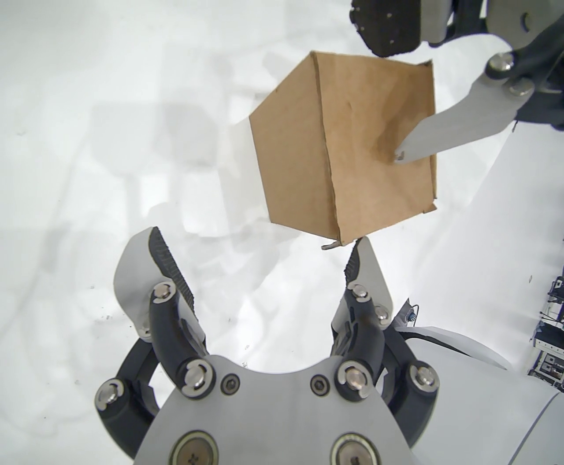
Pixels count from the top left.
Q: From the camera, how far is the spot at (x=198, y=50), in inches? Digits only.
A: 5.0
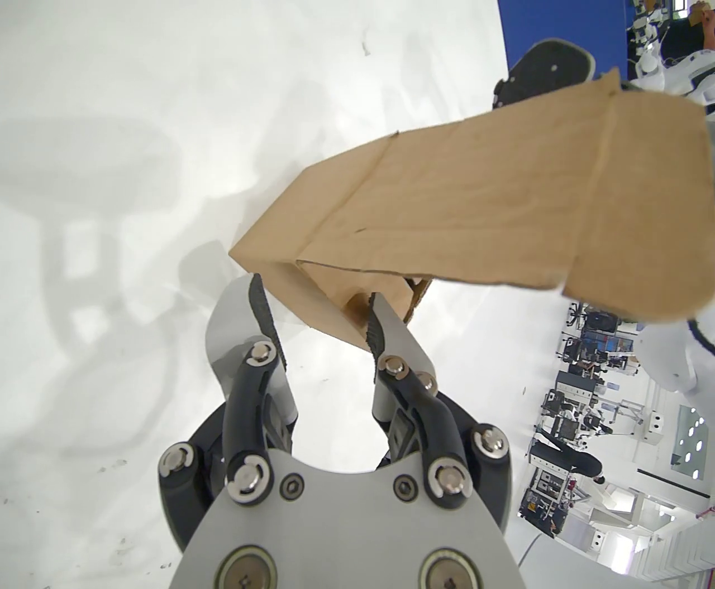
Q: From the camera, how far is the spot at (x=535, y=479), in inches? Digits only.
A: 179.4
